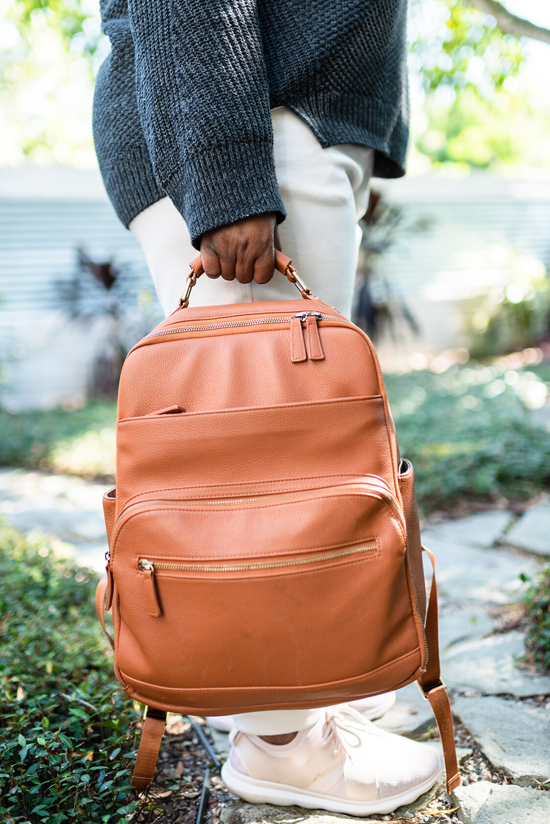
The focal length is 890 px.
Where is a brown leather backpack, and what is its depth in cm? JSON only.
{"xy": [261, 521], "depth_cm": 87.8}
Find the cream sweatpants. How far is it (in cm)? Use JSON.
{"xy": [307, 246], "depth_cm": 98.3}
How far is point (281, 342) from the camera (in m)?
0.915
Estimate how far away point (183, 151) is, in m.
0.908
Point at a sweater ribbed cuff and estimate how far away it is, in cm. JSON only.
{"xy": [226, 186], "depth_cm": 89.8}
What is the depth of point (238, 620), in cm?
87.4
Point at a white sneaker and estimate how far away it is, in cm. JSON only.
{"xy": [333, 767], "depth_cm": 102.1}
